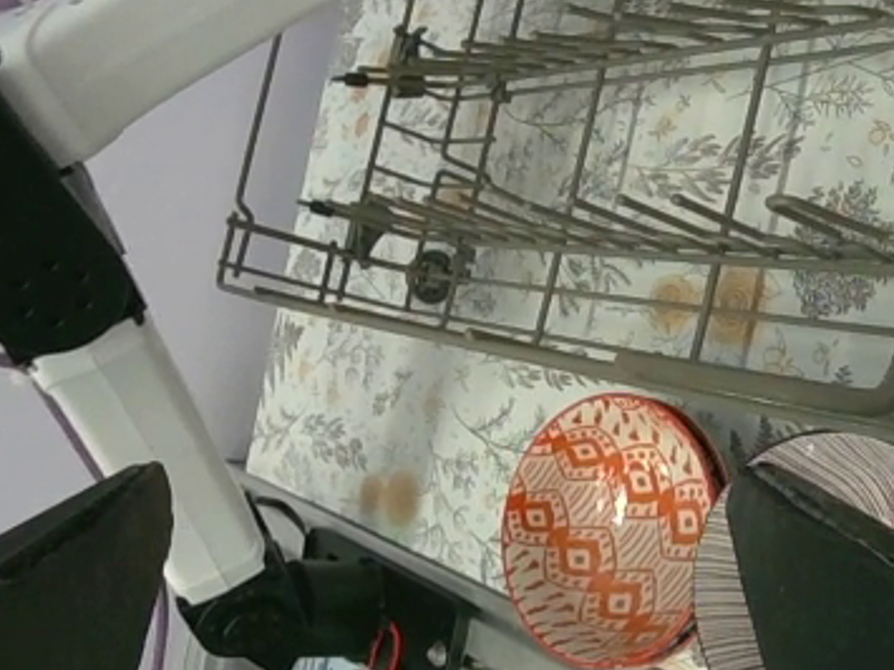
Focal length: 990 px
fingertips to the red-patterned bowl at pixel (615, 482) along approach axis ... 0.171 metres
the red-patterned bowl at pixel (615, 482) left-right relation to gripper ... right
